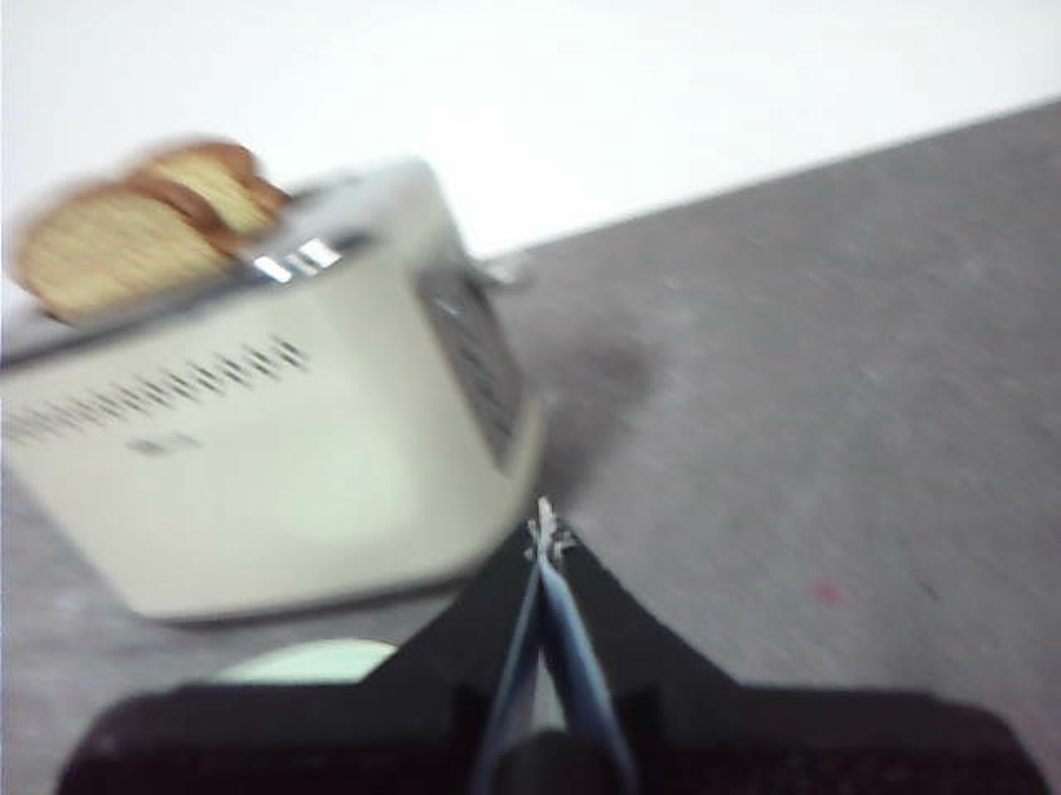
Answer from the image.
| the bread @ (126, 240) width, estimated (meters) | 0.049 |
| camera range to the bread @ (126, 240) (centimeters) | 31.8 |
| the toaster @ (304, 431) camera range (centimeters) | 32.4 |
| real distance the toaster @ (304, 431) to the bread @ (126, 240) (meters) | 0.109 |
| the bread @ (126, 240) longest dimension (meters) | 0.093 |
